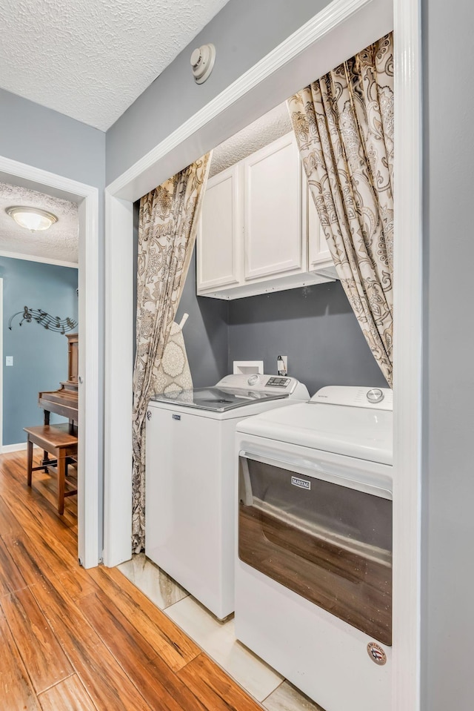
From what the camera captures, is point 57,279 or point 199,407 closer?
point 199,407

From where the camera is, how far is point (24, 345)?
4.36 m

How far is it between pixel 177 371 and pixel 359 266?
1500 mm

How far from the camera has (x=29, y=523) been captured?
253 centimetres

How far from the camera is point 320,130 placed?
1222 mm

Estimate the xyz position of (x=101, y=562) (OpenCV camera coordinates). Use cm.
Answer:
(-79, 121, 205)

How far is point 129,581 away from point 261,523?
1032 mm

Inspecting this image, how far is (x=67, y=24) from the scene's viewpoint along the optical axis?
136cm

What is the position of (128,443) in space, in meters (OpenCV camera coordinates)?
(-0.64, 0.52, 2.08)

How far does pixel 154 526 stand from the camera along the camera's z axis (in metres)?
1.99

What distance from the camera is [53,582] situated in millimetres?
1880

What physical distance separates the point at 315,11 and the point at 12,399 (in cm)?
466

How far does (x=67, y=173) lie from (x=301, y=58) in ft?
4.65

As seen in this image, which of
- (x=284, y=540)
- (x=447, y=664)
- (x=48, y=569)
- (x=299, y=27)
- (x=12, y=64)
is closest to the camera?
(x=447, y=664)

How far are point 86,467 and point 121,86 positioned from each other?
1.98 meters

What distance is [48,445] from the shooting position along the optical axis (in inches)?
113

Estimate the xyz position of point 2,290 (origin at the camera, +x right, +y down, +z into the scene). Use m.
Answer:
(-2.78, -0.77, 4.18)

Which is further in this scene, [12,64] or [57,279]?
[57,279]

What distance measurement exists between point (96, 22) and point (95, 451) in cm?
197

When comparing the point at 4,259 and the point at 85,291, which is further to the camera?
the point at 4,259

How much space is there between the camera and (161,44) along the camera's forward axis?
1448 millimetres

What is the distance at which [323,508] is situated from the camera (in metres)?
1.14

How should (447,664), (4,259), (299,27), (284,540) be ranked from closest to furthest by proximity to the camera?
(447,664), (299,27), (284,540), (4,259)
